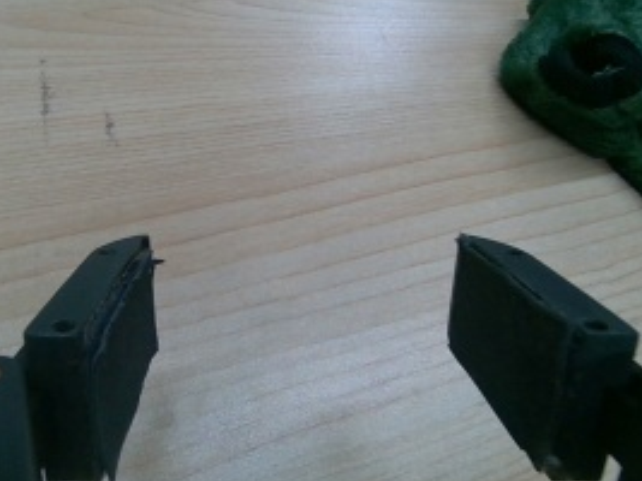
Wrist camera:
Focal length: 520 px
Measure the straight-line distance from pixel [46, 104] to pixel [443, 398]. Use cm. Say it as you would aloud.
sixteen centimetres

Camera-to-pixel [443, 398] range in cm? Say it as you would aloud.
fifteen centimetres

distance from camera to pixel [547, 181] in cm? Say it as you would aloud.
twenty centimetres

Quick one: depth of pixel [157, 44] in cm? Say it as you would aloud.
twenty centimetres

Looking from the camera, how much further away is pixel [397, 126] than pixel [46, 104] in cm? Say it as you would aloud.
three centimetres

